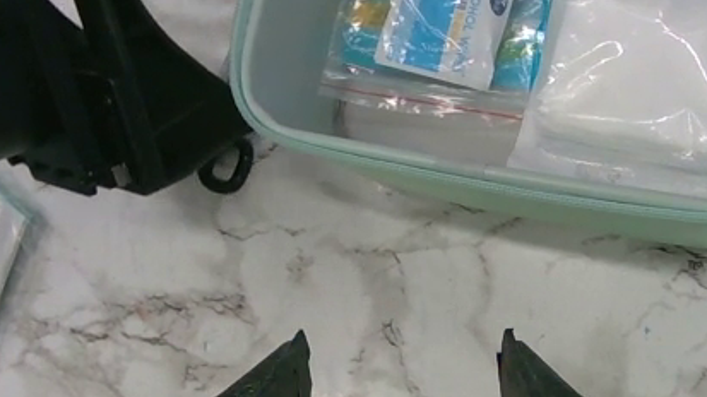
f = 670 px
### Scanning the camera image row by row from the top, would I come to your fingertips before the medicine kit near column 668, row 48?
no

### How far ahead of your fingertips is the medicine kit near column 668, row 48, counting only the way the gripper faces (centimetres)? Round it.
15 cm

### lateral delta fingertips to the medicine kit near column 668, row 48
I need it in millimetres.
97 mm right

